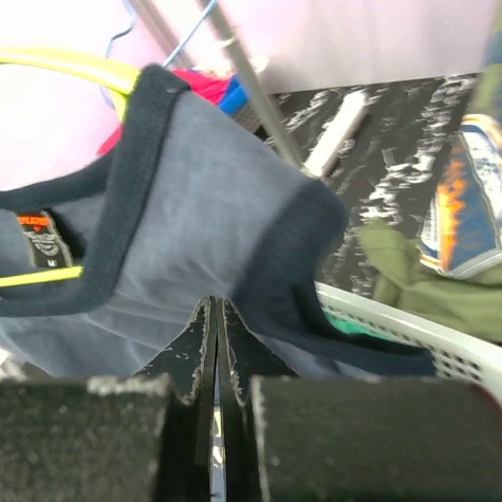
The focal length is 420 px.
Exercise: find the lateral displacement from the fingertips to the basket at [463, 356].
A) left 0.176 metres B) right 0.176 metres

B) right 0.176 metres

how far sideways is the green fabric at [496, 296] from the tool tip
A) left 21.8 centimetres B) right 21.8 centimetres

B) right 21.8 centimetres

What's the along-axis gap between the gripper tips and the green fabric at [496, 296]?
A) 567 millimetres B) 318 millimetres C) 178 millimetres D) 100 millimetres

D) 100 millimetres

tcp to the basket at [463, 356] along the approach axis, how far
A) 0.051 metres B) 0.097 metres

A) 0.051 metres

